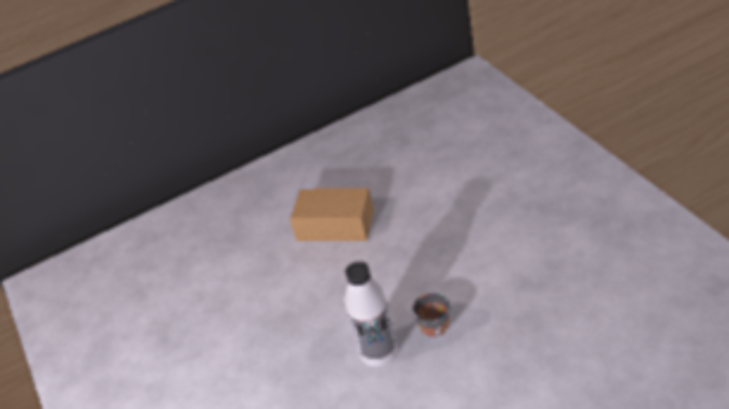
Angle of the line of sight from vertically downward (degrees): 48
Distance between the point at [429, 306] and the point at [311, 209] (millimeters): 252
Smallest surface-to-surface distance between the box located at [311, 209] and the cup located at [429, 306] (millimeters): 171
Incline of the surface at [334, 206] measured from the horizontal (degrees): 1
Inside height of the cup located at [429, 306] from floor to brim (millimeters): 32
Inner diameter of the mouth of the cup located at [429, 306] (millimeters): 45
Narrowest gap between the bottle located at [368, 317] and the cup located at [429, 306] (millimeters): 32
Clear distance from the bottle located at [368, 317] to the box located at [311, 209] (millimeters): 182
